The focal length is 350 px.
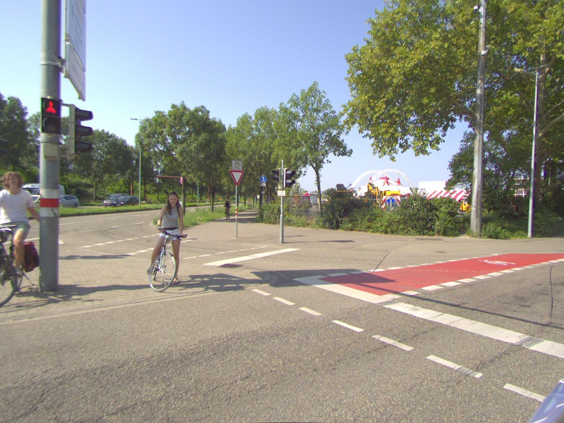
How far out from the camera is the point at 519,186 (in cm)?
1996

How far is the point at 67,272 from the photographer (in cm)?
753

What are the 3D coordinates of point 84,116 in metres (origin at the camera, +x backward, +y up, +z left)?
(-6.24, 1.61, 3.48)

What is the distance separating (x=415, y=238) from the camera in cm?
1635

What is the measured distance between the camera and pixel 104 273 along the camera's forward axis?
7.57 meters

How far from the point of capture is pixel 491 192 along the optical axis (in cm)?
1948

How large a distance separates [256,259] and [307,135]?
10372 mm

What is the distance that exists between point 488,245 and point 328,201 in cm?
1033

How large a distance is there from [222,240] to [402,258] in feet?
25.5

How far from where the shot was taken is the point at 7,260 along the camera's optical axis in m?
5.26

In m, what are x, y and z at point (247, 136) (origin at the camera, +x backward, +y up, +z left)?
(-31.35, 6.50, 3.04)

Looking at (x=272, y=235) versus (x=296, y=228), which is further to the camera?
(x=296, y=228)

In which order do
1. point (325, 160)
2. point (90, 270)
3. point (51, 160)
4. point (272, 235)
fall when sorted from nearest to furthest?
point (90, 270)
point (272, 235)
point (325, 160)
point (51, 160)

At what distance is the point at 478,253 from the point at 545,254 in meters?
2.30

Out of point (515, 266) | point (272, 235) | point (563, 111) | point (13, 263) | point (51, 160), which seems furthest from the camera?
point (51, 160)

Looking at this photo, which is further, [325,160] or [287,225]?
[287,225]

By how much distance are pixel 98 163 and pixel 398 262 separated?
57.4 metres

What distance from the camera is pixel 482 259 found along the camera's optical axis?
10.5 m

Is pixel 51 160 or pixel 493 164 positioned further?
pixel 51 160

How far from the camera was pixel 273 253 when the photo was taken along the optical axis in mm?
11061

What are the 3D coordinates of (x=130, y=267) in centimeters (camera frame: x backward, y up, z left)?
(-824, -126, 352)

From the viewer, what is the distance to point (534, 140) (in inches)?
740

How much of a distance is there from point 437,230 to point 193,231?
1281 cm
